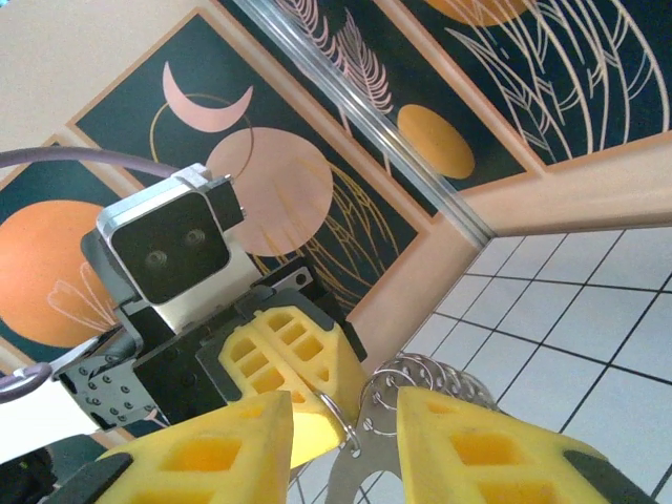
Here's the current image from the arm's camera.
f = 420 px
is pixel (127, 380) behind pixel (113, 138) depth-wise
True or false? False.
how much deeper in the frame is pixel (168, 84) than pixel (444, 461)
In inches, please. Roughly is fine. Leave out the unit. 28
From this vantage point, how far off is pixel (420, 445)? In inches, please. Roughly is fine. Leave out the unit. 3
the depth at pixel (440, 40)? In inches, please. Roughly is fine. Leave out the unit. 22
Determine whether pixel (600, 186) is located at a distance greater than 40 inches from the camera. True or false? False.
